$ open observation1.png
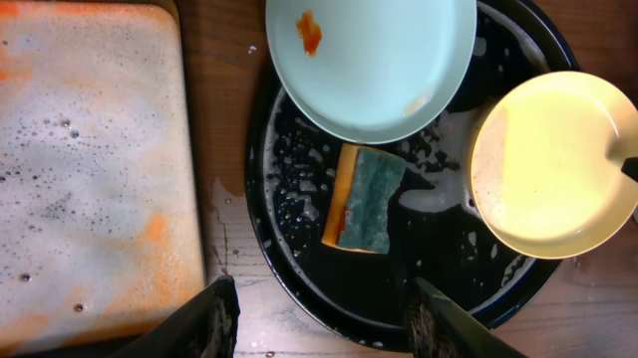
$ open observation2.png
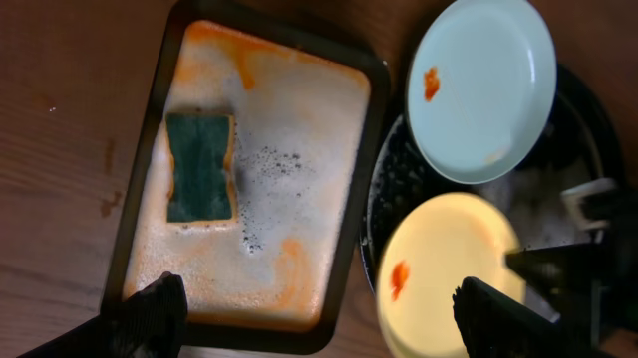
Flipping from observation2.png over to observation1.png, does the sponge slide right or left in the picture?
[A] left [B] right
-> B
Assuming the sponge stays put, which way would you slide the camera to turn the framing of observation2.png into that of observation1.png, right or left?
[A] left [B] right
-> A
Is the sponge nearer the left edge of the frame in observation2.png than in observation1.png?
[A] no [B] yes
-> B
